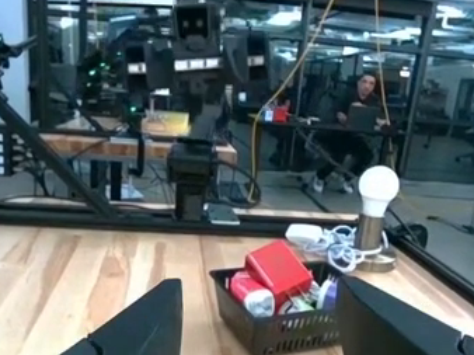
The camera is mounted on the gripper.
- from the fingertips, is the red block at 278,270 under 0.16m away
- no
